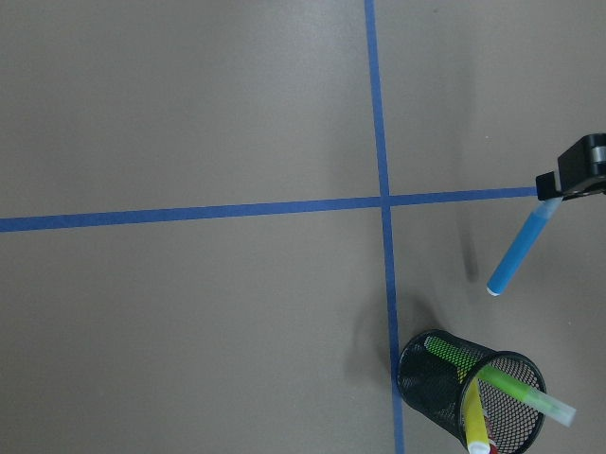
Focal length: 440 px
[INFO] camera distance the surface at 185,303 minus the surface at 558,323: -129 millimeters.
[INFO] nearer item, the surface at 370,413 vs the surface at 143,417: The surface at 143,417.
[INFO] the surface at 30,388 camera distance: 330 millimeters.
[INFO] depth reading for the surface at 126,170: 350 millimeters.
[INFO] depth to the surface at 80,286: 340 millimeters.
